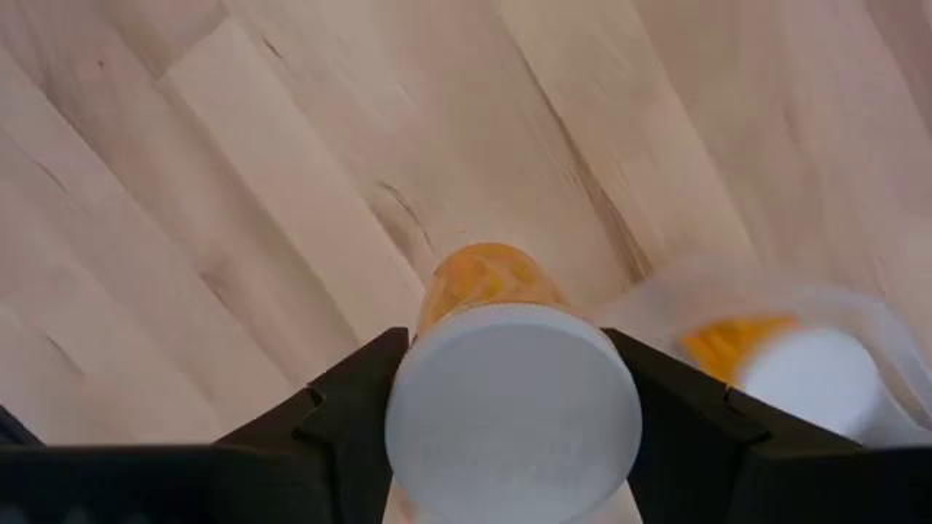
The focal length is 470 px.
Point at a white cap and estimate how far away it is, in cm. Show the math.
Pixel: (513, 421)
Edge pixels: (388, 414), (640, 414)
Size in the image = 640 − 388 = 252 px
Actual size ≈ 4.1 cm
Depth = focal length × actual size ÷ size in the image = 470 × 4.1 ÷ 252 = 7.6 cm
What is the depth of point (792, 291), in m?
0.22
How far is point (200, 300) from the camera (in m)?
0.23
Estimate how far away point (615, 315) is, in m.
0.23
